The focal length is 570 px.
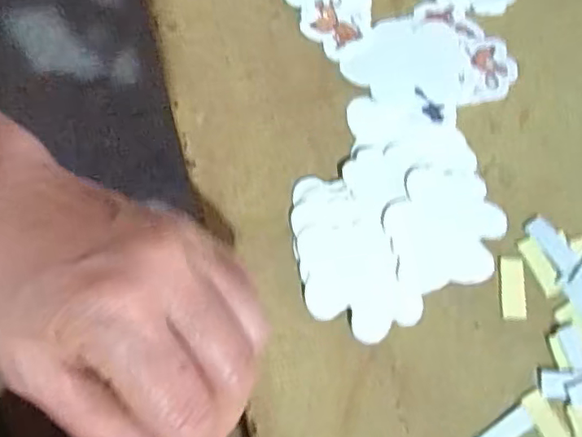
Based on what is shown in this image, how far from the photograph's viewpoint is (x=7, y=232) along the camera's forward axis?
18.1 centimetres

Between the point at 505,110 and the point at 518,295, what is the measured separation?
0.10 metres

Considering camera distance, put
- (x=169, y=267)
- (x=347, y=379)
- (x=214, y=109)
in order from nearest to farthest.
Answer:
(x=169, y=267) → (x=347, y=379) → (x=214, y=109)

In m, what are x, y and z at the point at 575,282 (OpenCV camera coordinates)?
(0.136, 0.031, 0.283)

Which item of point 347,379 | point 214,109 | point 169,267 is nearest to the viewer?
point 169,267

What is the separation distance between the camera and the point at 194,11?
306 millimetres

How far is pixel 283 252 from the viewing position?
277 millimetres

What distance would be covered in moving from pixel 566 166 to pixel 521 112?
0.04 m

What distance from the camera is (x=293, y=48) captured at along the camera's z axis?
0.31m

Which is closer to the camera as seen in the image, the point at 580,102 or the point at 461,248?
the point at 461,248

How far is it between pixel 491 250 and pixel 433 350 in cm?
5.7

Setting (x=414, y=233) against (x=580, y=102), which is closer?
(x=414, y=233)

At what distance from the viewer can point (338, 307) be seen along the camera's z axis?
0.27m

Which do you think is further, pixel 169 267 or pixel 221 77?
pixel 221 77

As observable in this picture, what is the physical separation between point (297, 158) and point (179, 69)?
0.08m

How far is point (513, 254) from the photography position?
28.6 centimetres

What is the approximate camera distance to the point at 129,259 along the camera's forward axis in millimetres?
174

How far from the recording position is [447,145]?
29.7cm

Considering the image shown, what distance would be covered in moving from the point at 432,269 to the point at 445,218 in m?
0.03

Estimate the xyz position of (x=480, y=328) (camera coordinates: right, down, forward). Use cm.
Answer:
(8.9, 5.2, 27.5)

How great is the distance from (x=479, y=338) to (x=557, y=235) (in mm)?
66

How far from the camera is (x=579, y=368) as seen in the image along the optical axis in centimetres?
27.0

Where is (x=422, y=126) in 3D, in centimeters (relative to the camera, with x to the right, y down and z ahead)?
(6.7, -4.7, 29.8)
